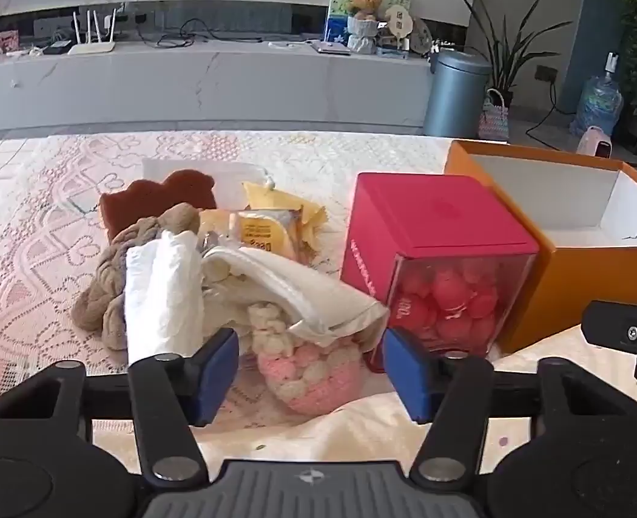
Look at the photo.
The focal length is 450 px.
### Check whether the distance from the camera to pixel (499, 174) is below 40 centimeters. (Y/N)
N

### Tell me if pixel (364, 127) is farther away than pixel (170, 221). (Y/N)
Y

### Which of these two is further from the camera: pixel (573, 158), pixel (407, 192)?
pixel (573, 158)

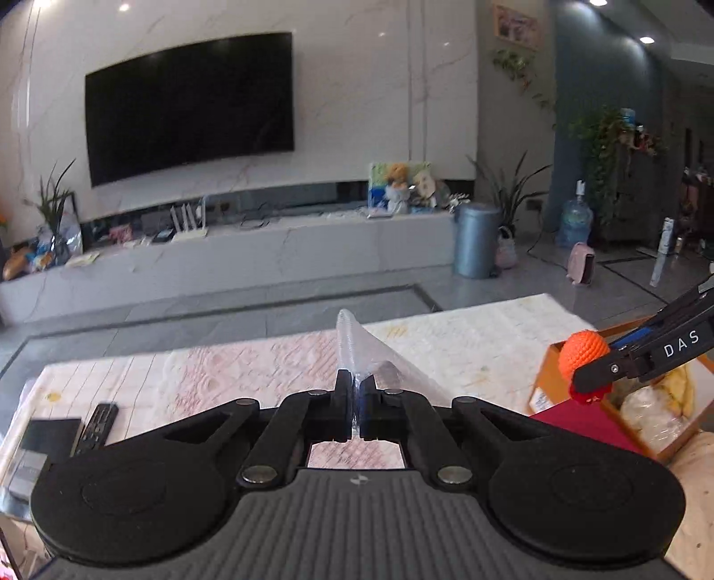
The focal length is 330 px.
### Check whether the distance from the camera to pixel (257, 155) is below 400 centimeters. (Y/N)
Y

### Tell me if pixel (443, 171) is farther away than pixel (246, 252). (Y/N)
Y

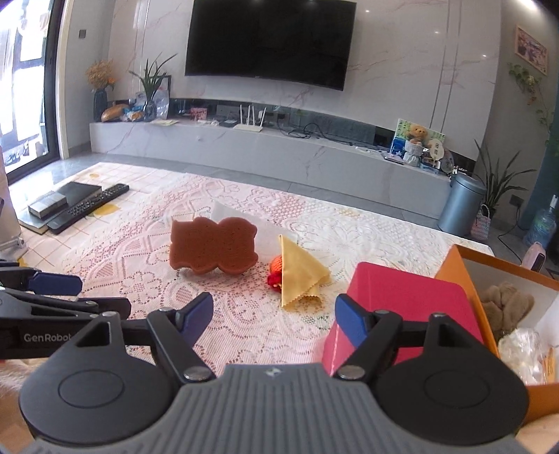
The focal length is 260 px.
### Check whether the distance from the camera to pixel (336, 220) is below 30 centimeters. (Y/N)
N

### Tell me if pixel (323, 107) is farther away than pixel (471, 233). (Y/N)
Y

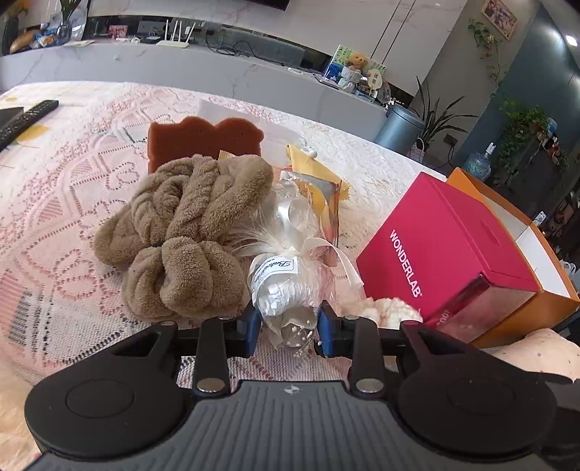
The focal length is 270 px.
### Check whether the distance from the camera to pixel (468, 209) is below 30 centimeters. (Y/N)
Y

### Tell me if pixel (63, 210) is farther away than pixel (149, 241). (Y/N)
Y

